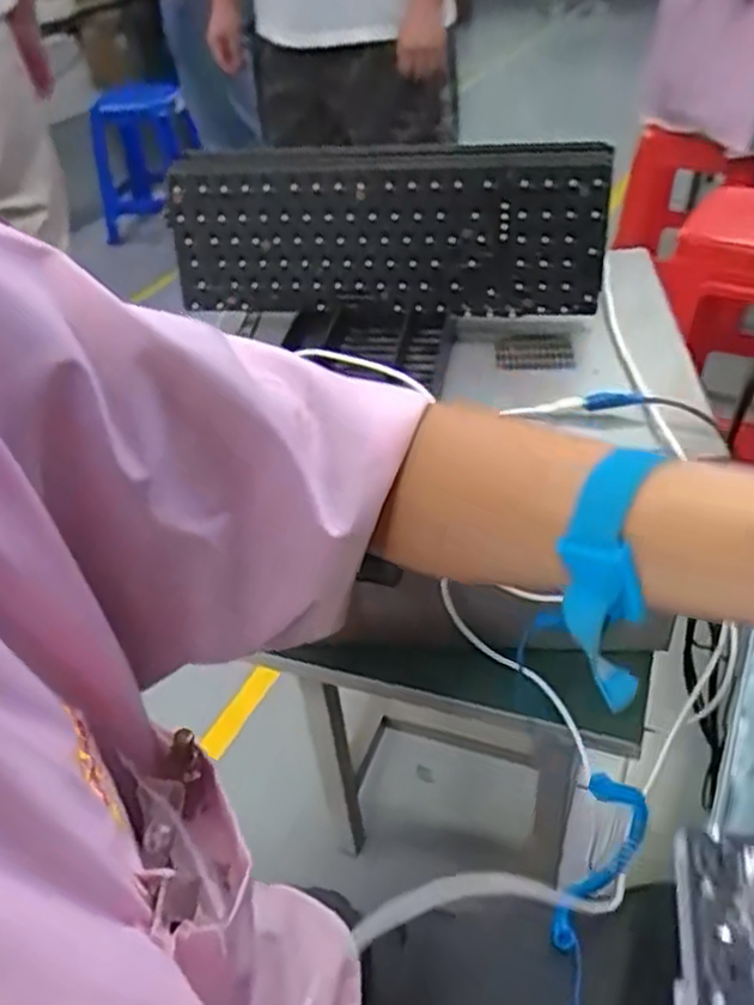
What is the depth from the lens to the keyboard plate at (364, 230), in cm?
69.9
